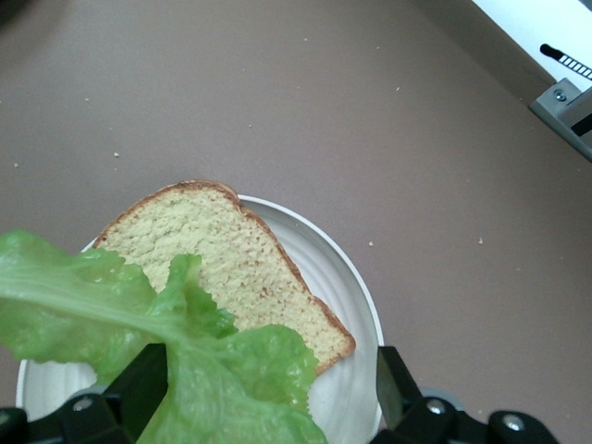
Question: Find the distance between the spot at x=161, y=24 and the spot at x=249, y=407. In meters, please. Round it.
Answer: 0.30 meters.

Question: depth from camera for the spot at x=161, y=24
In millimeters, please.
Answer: 299 millimeters.

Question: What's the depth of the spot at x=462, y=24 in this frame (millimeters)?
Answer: 328 millimeters.

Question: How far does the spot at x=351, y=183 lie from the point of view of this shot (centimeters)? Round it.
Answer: 27 centimeters.

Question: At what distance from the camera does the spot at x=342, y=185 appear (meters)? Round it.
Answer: 0.27 meters.

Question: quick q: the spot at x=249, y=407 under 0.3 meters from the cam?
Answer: Yes.

